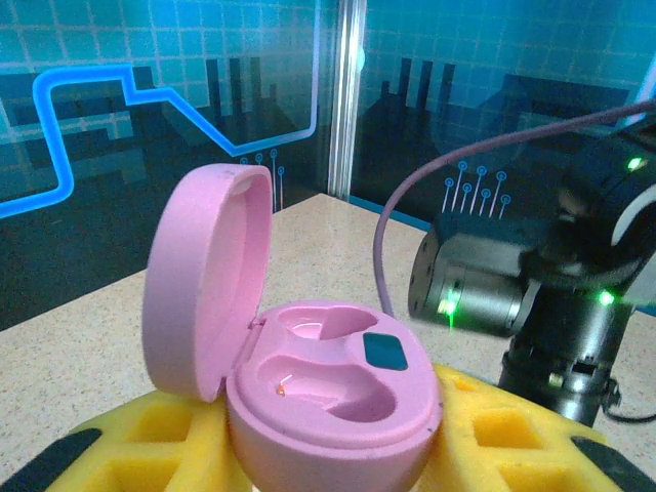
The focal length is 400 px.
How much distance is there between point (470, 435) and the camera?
0.198 feet

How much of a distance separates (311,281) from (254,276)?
1.717 ft

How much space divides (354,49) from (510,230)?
0.664 meters

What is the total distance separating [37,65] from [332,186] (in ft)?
1.947

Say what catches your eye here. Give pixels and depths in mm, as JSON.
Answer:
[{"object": "pink case", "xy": [338, 400], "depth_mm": 73}]

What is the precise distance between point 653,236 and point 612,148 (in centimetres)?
6.2

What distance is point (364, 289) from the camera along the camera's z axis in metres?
0.608

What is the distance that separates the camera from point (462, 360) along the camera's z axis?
49.2 cm

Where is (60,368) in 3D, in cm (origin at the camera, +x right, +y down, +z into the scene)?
(-30.3, 14.0, 44.8)

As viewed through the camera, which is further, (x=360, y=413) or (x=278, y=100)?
(x=278, y=100)

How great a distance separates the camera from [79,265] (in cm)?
54.5

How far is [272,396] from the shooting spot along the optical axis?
64 mm

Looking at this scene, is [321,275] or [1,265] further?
[321,275]

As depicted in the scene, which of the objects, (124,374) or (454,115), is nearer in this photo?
(124,374)

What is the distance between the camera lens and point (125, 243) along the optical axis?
0.586 metres

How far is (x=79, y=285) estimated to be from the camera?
55.4 centimetres

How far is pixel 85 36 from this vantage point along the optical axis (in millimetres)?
458

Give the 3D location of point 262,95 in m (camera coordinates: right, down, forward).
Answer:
(-0.113, -0.259, 0.689)
